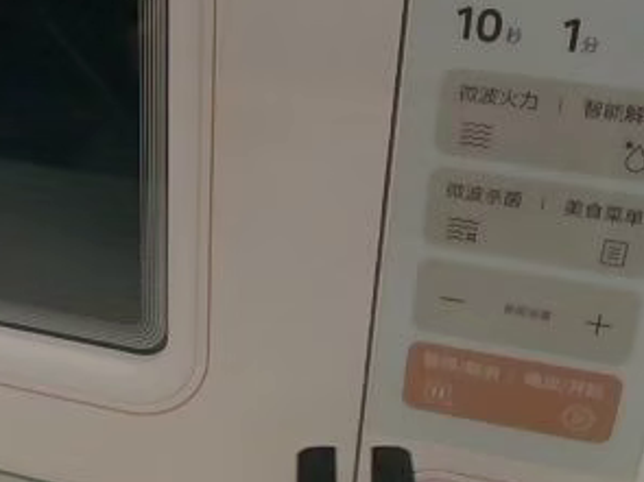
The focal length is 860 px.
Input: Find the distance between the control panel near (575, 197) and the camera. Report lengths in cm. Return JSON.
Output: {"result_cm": 21.5}
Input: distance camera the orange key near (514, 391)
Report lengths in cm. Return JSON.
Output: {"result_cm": 24.0}
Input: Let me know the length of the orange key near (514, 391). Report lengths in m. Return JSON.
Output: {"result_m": 0.059}
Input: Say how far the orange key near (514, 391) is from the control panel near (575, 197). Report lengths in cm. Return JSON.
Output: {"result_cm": 6.1}
